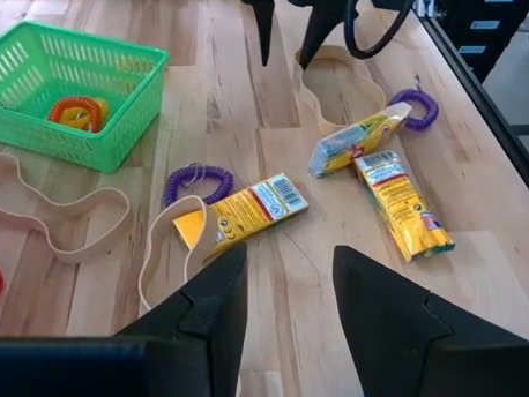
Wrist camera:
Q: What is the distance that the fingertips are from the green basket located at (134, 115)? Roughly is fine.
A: The gap is 24 cm.
